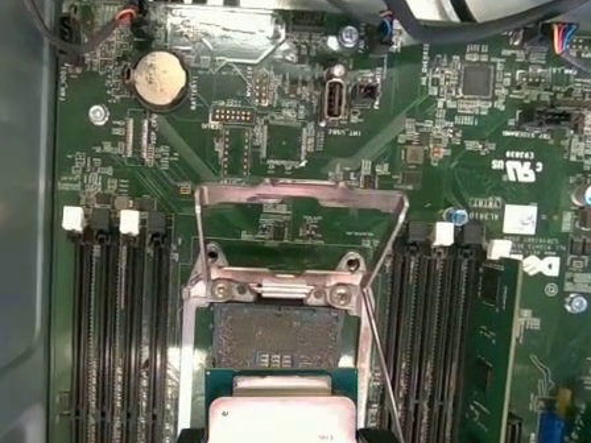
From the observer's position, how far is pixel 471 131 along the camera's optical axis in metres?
0.215

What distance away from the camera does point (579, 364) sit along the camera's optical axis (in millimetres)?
223

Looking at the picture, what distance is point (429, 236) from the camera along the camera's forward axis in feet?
0.669

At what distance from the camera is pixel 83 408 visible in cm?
19.8

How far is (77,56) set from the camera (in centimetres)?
19.8

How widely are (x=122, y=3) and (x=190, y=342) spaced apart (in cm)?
13.4

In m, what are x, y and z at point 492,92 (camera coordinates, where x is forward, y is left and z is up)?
(0.216, -0.077, 0.051)

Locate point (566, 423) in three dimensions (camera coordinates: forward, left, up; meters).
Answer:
(0.210, -0.107, -0.080)

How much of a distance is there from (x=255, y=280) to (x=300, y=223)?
0.029 metres

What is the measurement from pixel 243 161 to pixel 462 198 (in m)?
0.089

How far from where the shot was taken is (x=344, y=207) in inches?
8.26

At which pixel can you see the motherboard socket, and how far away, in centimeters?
[273, 335], 20.2 centimeters

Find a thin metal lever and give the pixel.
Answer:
(384, 375)

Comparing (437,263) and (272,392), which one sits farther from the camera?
(437,263)

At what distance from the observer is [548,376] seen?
0.728 ft

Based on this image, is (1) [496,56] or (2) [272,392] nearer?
(2) [272,392]

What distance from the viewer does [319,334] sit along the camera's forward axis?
0.672 feet

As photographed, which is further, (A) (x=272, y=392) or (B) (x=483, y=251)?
(B) (x=483, y=251)

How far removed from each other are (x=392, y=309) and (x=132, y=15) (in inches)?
5.80
